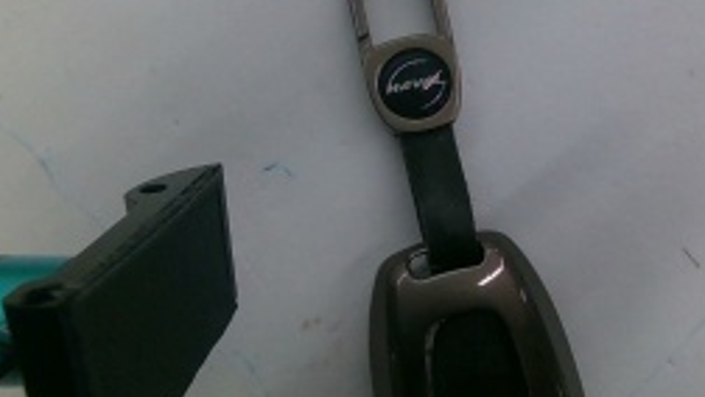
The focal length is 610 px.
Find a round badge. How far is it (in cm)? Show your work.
Pixel: (412, 74)
Opposite edges: (379, 85), (451, 85)
Size in the image = 451 - 379 = 72 px
Real size ~ 1.5 cm
Distance = focal length * real size / size in the image = 610 * 1.5 / 72 = 12.7 cm
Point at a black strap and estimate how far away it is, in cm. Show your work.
Pixel: (429, 146)
Opposite edges: (426, 132), (457, 266)
Size in the image = sqrt((457 - 426)**2 + (266 - 132)**2) = 138 px
Real size ~ 2.9 cm
Distance = focal length * real size / size in the image = 610 * 2.9 / 138 = 12.8 cm
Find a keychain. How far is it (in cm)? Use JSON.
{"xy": [479, 395], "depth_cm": 11.5}
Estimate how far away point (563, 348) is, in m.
0.119
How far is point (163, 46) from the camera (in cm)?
13.9
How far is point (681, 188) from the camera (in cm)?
13.9
